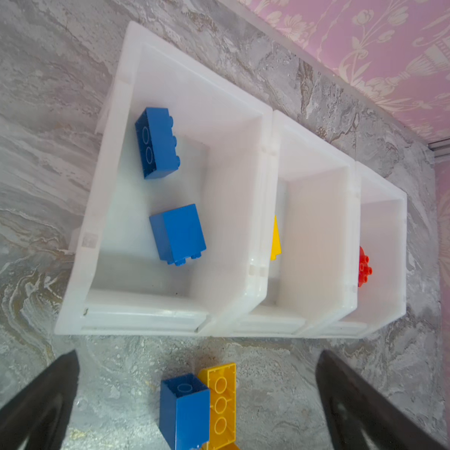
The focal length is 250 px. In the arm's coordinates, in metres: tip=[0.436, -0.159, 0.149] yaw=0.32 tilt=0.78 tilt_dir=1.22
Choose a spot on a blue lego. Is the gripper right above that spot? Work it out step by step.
Blue lego: at (176, 224)
Spot straight below the gripper: (128, 314)
Gap right in the picture ≈ 0.039 m
Gap up in the picture ≈ 0.060 m
Picture right, in the arm's axes = (cos(yaw), sin(yaw)) = (cos(0.32), sin(0.32)) = (0.949, 0.315)
Picture up, in the arm's axes = (-sin(yaw), cos(yaw)) = (-0.315, 0.949)
Move = gap right * picture right + gap up * picture up = 0.039 * (0.949, 0.315) + 0.060 * (-0.315, 0.949) = (0.018, 0.069) m
Target = tip + move = (0.436, -0.159) + (0.018, 0.069) = (0.454, -0.090) m
Distance to move = sqrt(0.018^2 + 0.069^2) = 0.071 m
Lined up (within 0.02 m)? 0.071 >= 0.02, so no
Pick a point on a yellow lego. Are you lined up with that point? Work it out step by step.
Yellow lego: at (218, 377)
Spot straight below the gripper: (128, 314)
Gap right in the picture ≈ 0.091 m
Gap up in the picture ≈ -0.067 m
Picture right, in the arm's axes = (cos(yaw), sin(yaw)) = (cos(0.32), sin(0.32)) = (0.949, 0.315)
Picture up, in the arm's axes = (-sin(yaw), cos(yaw)) = (-0.315, 0.949)
Move = gap right * picture right + gap up * picture up = 0.091 * (0.949, 0.315) + (-0.067) * (-0.315, 0.949) = (0.107, -0.035) m
Target = tip + move = (0.436, -0.159) + (0.107, -0.035) = (0.543, -0.194) m
Distance to move = sqrt(0.107^2 + (-0.035)^2) = 0.113 m
Lined up (within 0.02 m)? 0.113 >= 0.02, so no
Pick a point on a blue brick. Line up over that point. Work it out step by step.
Blue brick: at (153, 124)
Spot straight below the gripper: (128, 314)
Gap right in the picture ≈ 0.018 m
Gap up in the picture ≈ 0.133 m
Picture right, in the arm's axes = (cos(yaw), sin(yaw)) = (cos(0.32), sin(0.32)) = (0.949, 0.315)
Picture up, in the arm's axes = (-sin(yaw), cos(yaw)) = (-0.315, 0.949)
Move = gap right * picture right + gap up * picture up = 0.018 * (0.949, 0.315) + 0.133 * (-0.315, 0.949) = (-0.025, 0.132) m
Target = tip + move = (0.436, -0.159) + (-0.025, 0.132) = (0.411, -0.027) m
Distance to move = sqrt((-0.025)^2 + 0.132^2) = 0.134 m
Lined up already (within 0.02 m)? 0.134 >= 0.02, so no
